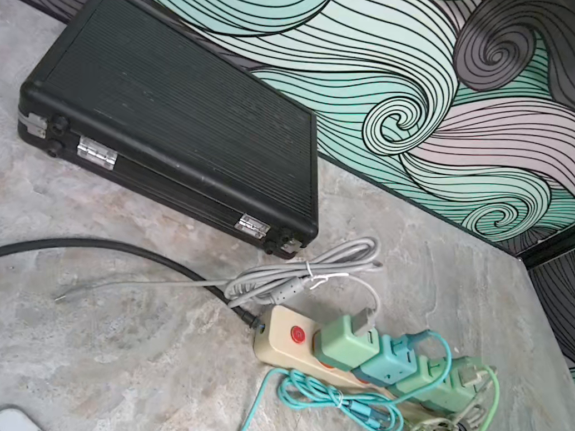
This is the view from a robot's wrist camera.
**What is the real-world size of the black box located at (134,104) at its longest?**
0.294 meters.

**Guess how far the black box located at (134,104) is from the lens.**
0.352 meters.

